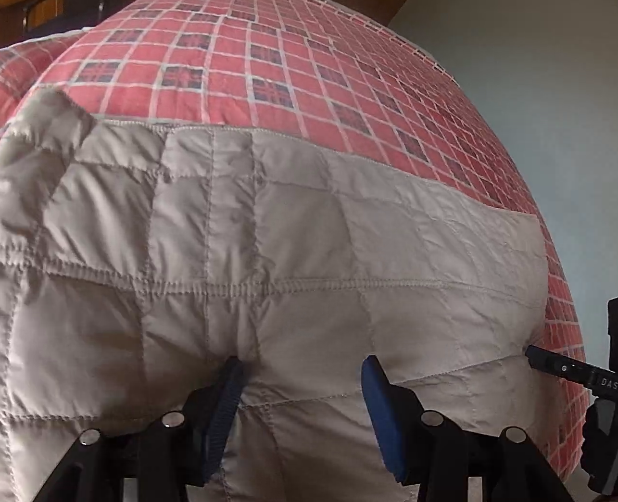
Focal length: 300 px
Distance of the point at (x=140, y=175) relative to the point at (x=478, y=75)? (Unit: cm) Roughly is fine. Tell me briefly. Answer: 181 cm or so.
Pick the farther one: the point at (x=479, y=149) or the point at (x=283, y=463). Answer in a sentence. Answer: I think the point at (x=479, y=149).
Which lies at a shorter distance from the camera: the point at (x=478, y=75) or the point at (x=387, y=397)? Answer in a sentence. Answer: It's the point at (x=387, y=397).
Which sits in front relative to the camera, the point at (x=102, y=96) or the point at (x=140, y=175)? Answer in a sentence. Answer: The point at (x=140, y=175) is nearer.
